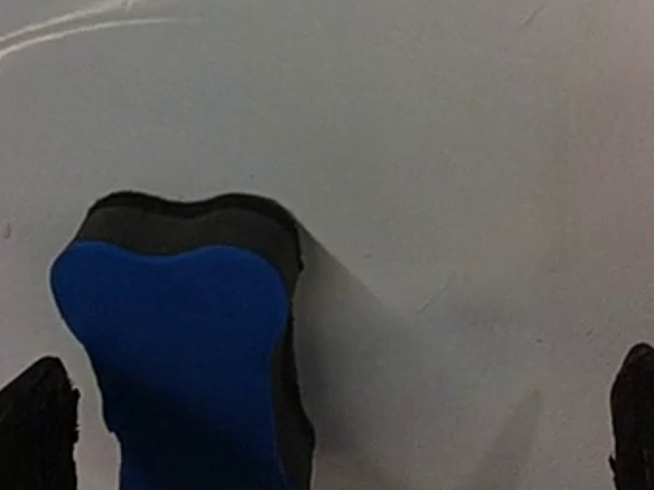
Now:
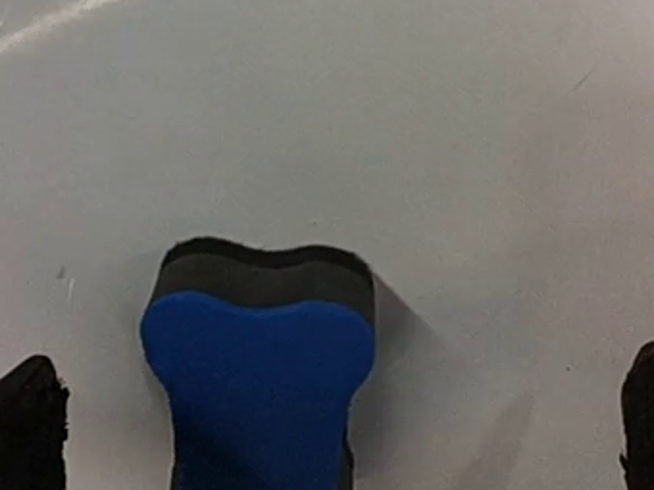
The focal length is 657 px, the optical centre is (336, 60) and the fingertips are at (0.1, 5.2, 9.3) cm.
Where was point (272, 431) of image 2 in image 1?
[193, 387]
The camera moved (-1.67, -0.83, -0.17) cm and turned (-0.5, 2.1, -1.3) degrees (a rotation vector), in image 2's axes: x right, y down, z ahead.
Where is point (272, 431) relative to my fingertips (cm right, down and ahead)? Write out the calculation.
Match in image 1: (193, 387)
Lens distortion: too large to triangulate
Depth by eye ≈ 10.1 cm
Right of the camera ≈ -1.1 cm
Down from the camera ≈ 6.4 cm
From the fingertips = (right, down, depth) - fingertips = (-1.1, 6.4, 10.1) - (0.1, 5.2, 9.3) = (-1.2, 1.2, 0.8) cm
Between the fingers? maybe
